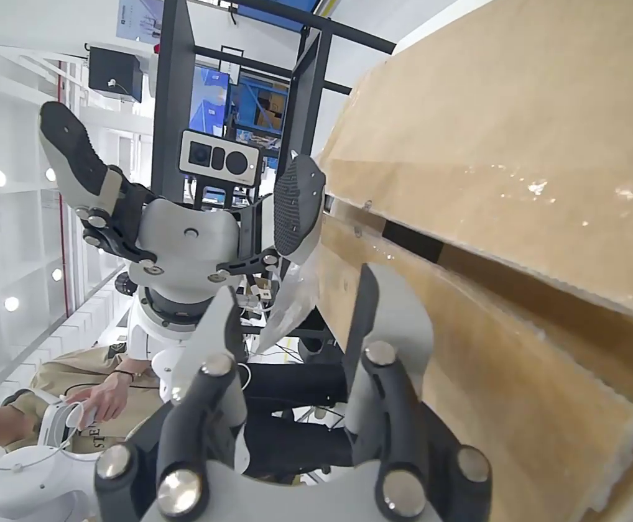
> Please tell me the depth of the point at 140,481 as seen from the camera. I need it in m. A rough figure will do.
0.06 meters.
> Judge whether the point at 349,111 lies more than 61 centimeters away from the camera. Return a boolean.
False
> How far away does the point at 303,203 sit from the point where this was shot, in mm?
165 millimeters.
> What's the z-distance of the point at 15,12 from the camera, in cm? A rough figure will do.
277 centimeters.
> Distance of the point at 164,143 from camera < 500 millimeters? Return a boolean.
False
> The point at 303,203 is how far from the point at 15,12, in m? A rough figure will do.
4.76 meters.
